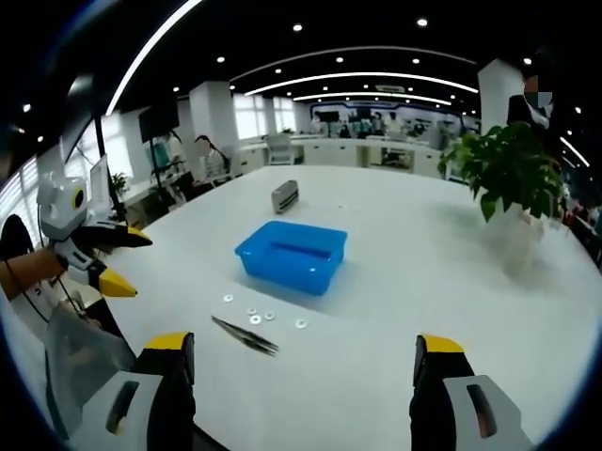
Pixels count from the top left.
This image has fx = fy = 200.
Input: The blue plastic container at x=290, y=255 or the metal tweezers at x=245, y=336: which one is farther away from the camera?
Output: the blue plastic container
